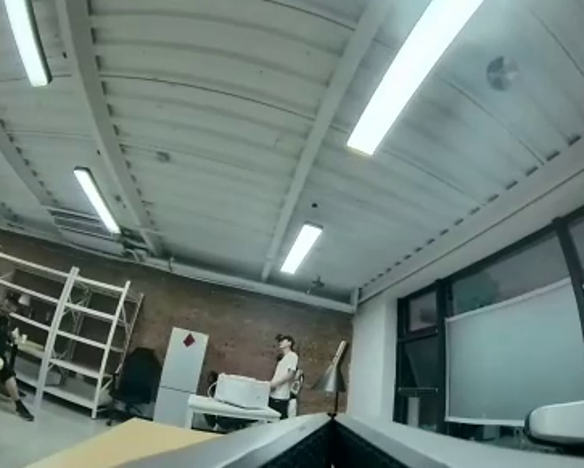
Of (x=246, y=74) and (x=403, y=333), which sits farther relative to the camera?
(x=403, y=333)

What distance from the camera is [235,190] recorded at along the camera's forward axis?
2.80 metres

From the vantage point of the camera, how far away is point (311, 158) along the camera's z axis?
79.51 inches

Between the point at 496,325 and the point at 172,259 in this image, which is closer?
the point at 496,325

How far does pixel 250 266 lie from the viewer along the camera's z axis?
4.38 metres

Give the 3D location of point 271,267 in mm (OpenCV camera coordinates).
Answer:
(-338, 528, 3872)

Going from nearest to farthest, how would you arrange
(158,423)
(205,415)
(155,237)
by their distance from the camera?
(158,423)
(205,415)
(155,237)

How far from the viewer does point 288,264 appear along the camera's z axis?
10.742ft

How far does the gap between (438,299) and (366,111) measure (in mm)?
2567

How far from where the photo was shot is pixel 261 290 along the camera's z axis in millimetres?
4205

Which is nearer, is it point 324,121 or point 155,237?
point 324,121

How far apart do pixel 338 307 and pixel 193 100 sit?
3.83m

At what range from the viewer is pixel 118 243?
375.3 cm

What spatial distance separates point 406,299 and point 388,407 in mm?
1771

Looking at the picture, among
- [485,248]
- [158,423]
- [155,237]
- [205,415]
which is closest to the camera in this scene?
[158,423]

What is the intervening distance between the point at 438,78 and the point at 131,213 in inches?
141.59

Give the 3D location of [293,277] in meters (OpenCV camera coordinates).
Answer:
(0.020, 0.794, 4.456)

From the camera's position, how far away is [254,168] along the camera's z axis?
2487 millimetres

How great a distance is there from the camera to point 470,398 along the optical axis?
5.783ft

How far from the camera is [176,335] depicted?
3157 mm

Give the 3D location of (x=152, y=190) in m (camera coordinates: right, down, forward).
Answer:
(-1.770, -0.603, 3.028)

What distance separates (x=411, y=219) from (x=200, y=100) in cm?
236.5

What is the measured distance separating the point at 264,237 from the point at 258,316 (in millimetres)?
1574
